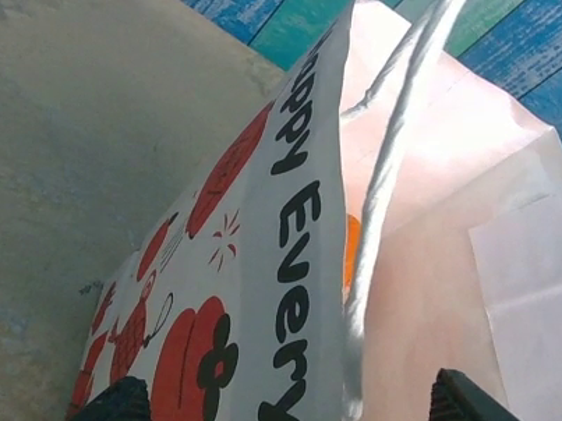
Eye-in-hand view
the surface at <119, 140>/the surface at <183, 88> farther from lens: surface at <183, 88>
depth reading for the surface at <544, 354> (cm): 19.9
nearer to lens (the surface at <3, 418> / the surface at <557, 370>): surface at <557, 370>
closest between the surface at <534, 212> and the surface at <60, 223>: surface at <534, 212>
